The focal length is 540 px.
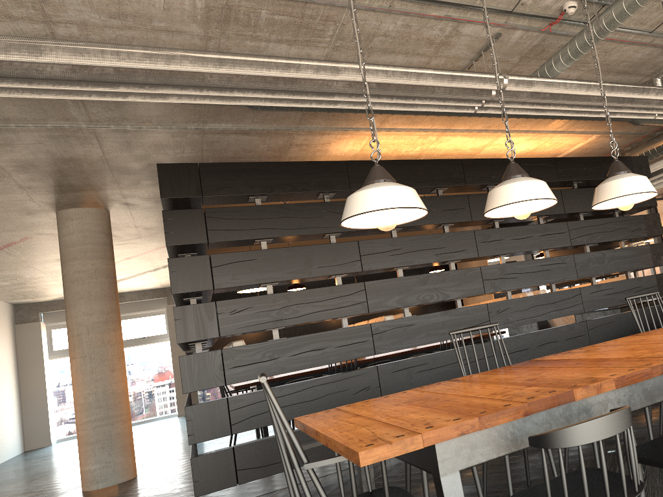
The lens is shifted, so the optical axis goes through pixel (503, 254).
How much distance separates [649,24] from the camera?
4.24m

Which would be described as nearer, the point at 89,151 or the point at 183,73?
the point at 183,73

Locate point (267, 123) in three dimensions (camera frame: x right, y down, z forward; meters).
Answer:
(-2.09, -1.16, 4.79)

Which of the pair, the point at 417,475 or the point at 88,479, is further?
the point at 88,479

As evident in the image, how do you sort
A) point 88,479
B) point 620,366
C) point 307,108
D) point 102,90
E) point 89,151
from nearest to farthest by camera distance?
1. point 620,366
2. point 102,90
3. point 307,108
4. point 89,151
5. point 88,479

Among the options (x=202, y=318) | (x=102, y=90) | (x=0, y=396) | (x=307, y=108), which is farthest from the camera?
(x=0, y=396)

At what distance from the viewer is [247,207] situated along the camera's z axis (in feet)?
15.0

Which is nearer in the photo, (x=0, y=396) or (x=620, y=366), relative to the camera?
(x=620, y=366)

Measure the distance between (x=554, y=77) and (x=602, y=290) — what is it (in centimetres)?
283

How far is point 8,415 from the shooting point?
34.6ft

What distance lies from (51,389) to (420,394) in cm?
1385

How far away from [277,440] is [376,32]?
109 inches

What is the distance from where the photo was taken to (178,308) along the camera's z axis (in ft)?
13.8

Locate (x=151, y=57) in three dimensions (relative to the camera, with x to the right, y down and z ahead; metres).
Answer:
(-1.85, -1.03, 2.83)

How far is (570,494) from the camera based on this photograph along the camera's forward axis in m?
1.78

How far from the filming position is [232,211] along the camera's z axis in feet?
14.8

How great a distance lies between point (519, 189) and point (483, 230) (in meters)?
3.26

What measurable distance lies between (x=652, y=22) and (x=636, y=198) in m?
1.96

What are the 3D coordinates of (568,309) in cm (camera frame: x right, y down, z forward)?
(74, 62, 601)

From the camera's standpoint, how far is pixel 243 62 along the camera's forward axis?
3.05 m

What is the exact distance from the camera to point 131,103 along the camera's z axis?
4005 mm

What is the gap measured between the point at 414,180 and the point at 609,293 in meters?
2.64

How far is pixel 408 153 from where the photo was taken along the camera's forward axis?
630 centimetres
